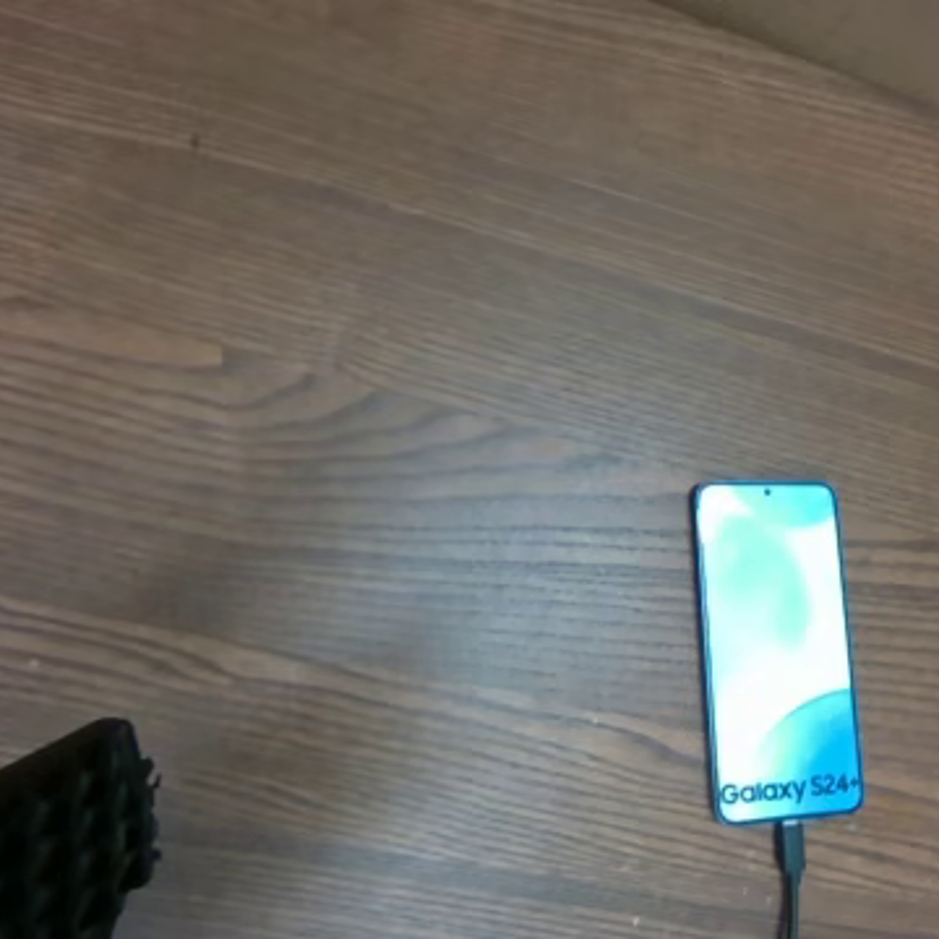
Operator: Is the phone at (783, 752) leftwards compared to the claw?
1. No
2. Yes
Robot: 1
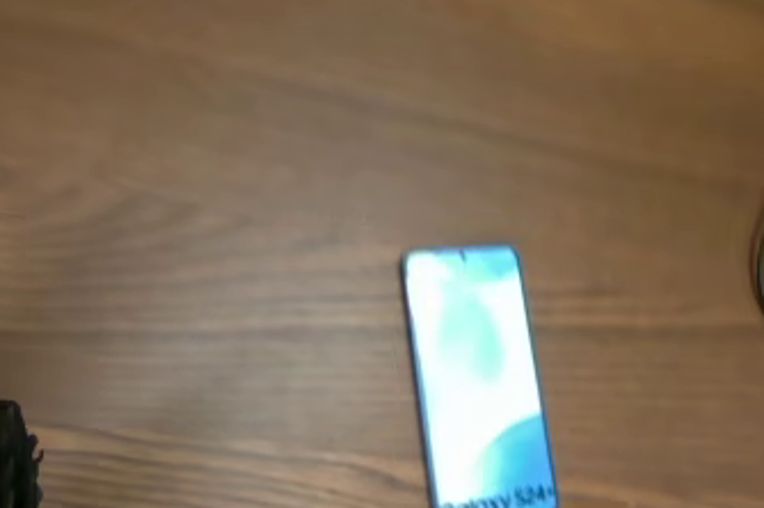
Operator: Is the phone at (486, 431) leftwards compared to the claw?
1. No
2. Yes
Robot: 1
